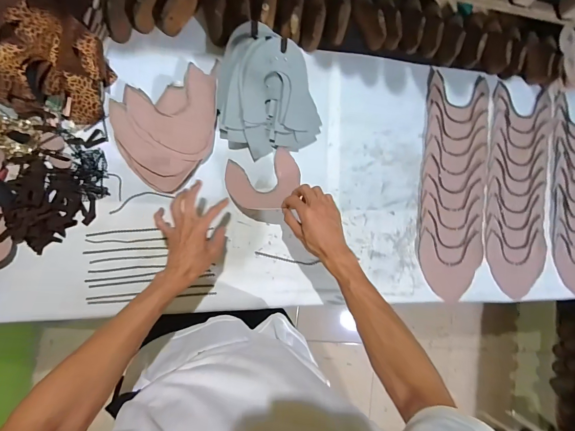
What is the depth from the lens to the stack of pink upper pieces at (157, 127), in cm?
62.9
